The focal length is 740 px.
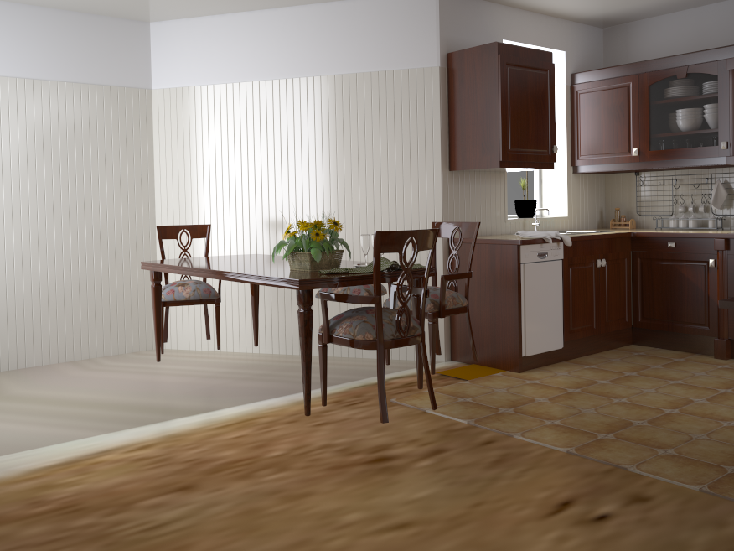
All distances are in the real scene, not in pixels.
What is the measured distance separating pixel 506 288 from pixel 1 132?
3446 millimetres

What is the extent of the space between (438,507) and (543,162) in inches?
111

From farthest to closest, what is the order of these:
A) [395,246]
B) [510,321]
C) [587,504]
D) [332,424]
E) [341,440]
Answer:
1. [510,321]
2. [332,424]
3. [341,440]
4. [395,246]
5. [587,504]

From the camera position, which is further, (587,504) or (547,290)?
(547,290)

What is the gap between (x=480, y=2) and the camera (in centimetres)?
499

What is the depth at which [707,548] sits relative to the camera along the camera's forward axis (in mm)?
2267

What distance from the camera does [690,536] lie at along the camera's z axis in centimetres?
235

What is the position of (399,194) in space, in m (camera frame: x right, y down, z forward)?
(0.22, -0.55, 4.95)

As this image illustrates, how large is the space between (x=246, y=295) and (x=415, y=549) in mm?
3312

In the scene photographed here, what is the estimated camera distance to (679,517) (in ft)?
8.14

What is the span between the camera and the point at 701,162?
16.2ft

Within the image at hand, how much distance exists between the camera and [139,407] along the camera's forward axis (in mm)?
4014

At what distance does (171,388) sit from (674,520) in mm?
2899

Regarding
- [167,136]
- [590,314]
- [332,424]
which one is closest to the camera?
[332,424]

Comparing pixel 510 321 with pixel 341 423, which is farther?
pixel 510 321

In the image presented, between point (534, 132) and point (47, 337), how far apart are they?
357 cm

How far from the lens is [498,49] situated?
4.48 meters

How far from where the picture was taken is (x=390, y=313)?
3.07m

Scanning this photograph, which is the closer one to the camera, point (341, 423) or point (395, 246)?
point (395, 246)

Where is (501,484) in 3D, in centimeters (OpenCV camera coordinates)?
(50, 77, 281)

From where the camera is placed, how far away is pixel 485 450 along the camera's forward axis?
3.18 meters

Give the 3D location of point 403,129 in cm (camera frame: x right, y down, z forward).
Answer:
(24, -97, 489)

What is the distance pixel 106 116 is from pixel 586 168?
3.60 metres
